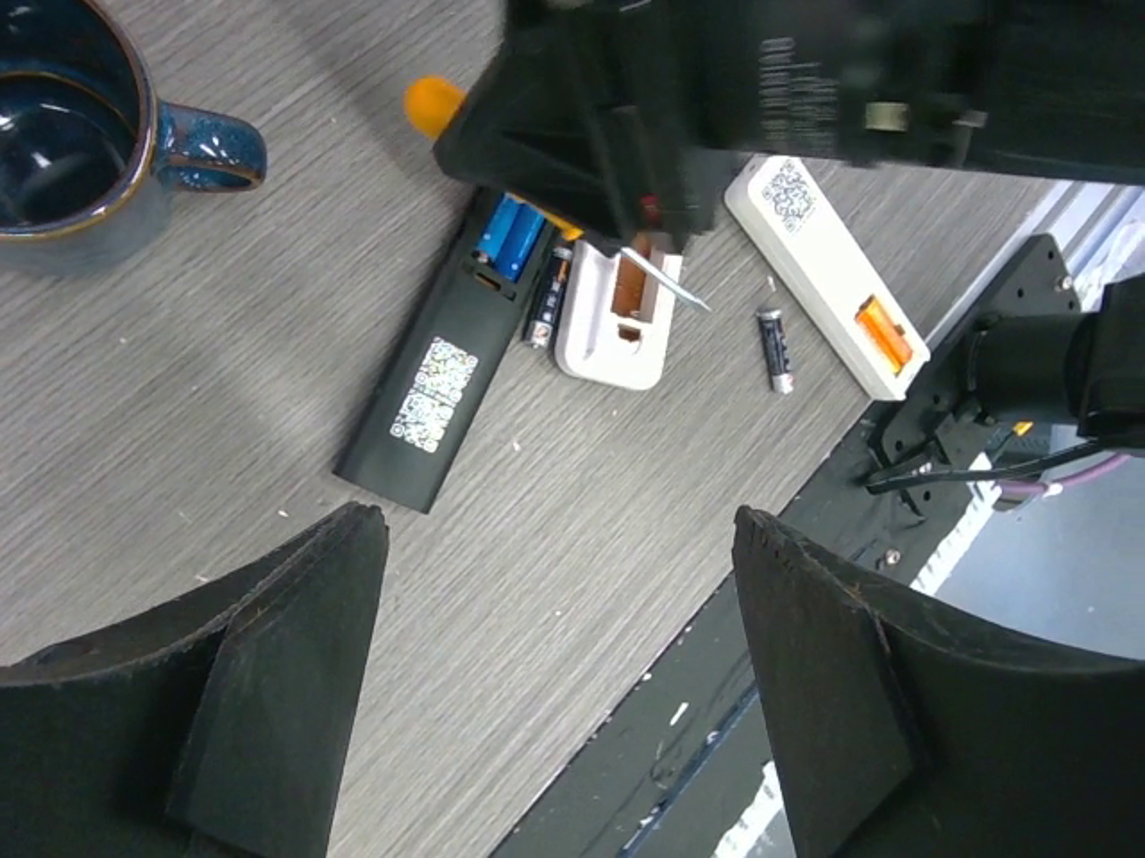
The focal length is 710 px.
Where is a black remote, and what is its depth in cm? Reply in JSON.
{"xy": [433, 383], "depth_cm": 26.3}
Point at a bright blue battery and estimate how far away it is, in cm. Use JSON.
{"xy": [516, 236], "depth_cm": 27.6}
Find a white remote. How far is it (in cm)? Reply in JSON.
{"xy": [612, 322], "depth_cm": 29.0}
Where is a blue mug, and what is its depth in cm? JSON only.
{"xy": [72, 126], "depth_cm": 21.2}
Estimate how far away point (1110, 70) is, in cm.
11.6
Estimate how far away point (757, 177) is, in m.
0.32
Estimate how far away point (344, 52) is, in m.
0.25
